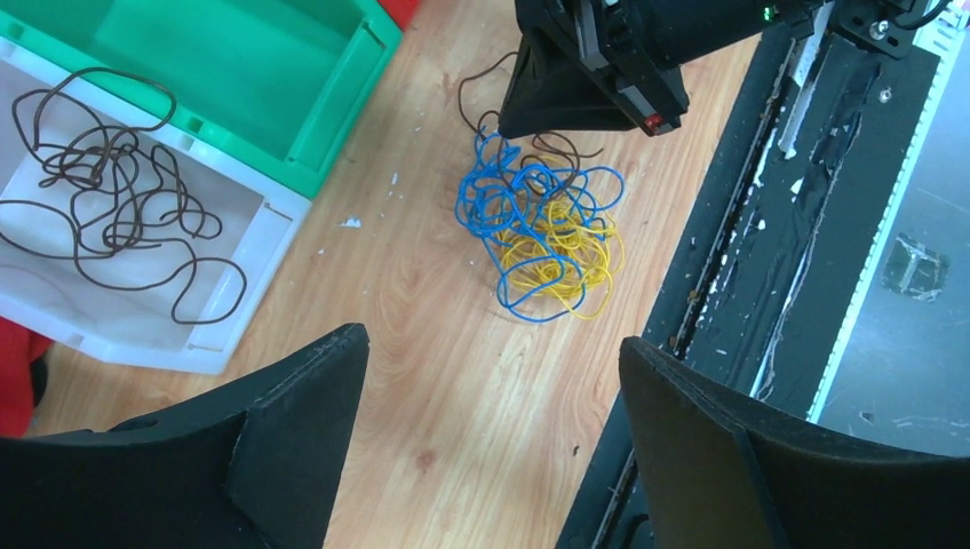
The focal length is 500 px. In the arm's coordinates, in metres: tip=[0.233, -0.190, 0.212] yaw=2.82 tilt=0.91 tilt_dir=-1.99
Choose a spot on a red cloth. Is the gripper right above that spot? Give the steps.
Red cloth: at (25, 345)
Going straight down, the gripper lands at: (456, 312)
Error right in the image ~ -0.251 m
Error up in the image ~ -0.022 m
Image right, in the arm's axes = (cos(yaw), sin(yaw)) = (cos(2.82), sin(2.82)) = (-0.949, 0.316)
Image up, in the arm's axes = (-sin(yaw), cos(yaw)) = (-0.316, -0.949)
Move = error right * image right + error up * image up = -0.251 * (-0.949, 0.316) + (-0.022) * (-0.316, -0.949) = (0.245, -0.058) m
New position = tip + move = (0.233, -0.190) + (0.245, -0.058) = (0.478, -0.248) m
Distance to move = sqrt(0.245**2 + (-0.058)**2) = 0.252 m
Lined up (within 0.02 m)? 0.252 >= 0.02, so no
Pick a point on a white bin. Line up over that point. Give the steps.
White bin: at (112, 323)
Going straight down, the gripper lands at: (456, 312)
Error right in the image ~ -0.191 m
Error up in the image ~ -0.007 m
Image right, in the arm's axes = (cos(yaw), sin(yaw)) = (cos(2.82), sin(2.82)) = (-0.949, 0.316)
Image up, in the arm's axes = (-sin(yaw), cos(yaw)) = (-0.316, -0.949)
Move = error right * image right + error up * image up = -0.191 * (-0.949, 0.316) + (-0.007) * (-0.316, -0.949) = (0.183, -0.054) m
New position = tip + move = (0.233, -0.190) + (0.183, -0.054) = (0.416, -0.244) m
Distance to move = sqrt(0.183**2 + (-0.054)**2) = 0.191 m
Lined up to begin with (within 0.02 m)? 0.191 >= 0.02, so no
